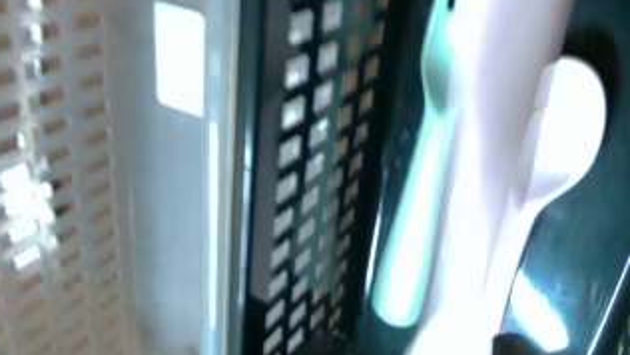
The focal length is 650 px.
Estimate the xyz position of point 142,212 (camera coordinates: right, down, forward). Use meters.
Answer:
(-0.081, 0.016, 0.332)

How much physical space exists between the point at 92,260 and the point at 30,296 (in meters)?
0.034

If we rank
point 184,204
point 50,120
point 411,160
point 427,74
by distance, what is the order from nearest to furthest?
point 427,74 → point 411,160 → point 50,120 → point 184,204

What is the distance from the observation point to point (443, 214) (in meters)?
0.235

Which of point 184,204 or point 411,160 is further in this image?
point 184,204

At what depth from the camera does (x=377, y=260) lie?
10.68 inches

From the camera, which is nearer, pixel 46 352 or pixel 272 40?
pixel 272 40

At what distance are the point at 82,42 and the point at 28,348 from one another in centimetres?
13.7

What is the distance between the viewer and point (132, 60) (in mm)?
291

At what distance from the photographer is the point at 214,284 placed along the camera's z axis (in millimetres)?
193

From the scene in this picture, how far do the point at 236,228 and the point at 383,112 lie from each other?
79 millimetres

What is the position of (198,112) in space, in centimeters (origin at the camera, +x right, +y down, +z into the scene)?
(-4.8, -2.8, 28.6)

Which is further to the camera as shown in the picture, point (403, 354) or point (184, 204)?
point (184, 204)

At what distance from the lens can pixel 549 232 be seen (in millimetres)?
231

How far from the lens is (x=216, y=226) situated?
0.597 feet

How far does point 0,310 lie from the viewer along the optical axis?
288 mm

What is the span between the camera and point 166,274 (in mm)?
344

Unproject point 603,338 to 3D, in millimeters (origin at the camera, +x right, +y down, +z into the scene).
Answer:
(109, 61, 234)

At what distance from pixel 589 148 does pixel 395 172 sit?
0.246 feet

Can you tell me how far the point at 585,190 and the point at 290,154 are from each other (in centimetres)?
10.7

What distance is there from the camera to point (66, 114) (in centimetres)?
27.9

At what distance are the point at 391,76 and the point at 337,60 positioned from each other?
1.75 inches

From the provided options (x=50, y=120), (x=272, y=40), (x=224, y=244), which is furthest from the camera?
(x=50, y=120)
